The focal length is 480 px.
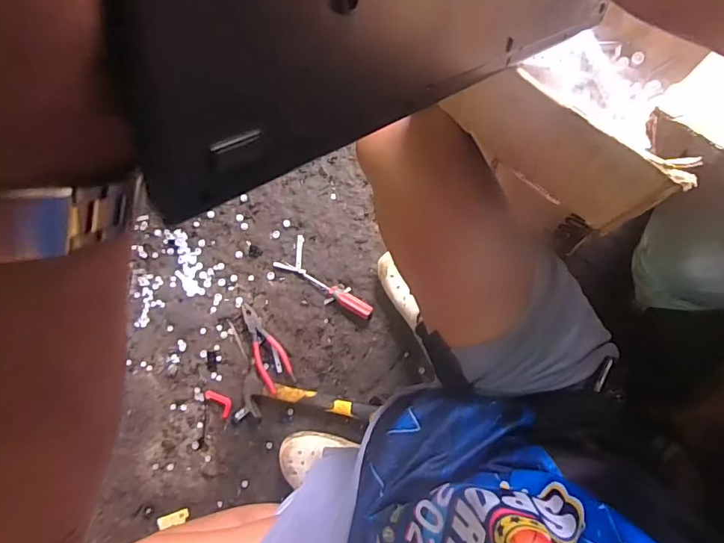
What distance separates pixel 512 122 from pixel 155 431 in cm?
84.2

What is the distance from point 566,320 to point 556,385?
0.06 metres

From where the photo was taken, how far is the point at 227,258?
926 millimetres

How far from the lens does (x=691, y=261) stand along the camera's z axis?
2.032 ft

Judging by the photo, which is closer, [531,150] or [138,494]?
[531,150]

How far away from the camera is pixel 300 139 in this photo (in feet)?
0.54

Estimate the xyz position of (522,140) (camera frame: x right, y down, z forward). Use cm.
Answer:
(12.4, -10.1, 35.8)

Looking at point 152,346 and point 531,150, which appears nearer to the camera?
point 531,150

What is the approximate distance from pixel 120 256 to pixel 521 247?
0.35 meters

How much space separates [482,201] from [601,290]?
0.47 m

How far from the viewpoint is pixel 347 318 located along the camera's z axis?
87.0 cm

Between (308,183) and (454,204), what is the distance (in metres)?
0.52

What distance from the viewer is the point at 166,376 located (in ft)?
3.02

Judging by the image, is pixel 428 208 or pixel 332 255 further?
pixel 332 255

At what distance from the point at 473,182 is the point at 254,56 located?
1.017 ft

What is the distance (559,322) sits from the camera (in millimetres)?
449

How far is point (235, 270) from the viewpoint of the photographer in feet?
3.03

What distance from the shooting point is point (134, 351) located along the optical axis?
36.99 inches

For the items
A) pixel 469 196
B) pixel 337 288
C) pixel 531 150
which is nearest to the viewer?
pixel 531 150

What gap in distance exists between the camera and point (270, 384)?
2.828ft

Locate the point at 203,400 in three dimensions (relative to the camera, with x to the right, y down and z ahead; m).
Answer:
(-0.289, 0.236, 0.909)

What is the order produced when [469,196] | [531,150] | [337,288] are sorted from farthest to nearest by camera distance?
[337,288]
[469,196]
[531,150]

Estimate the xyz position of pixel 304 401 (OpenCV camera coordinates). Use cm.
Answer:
(-10.1, 23.0, 86.5)
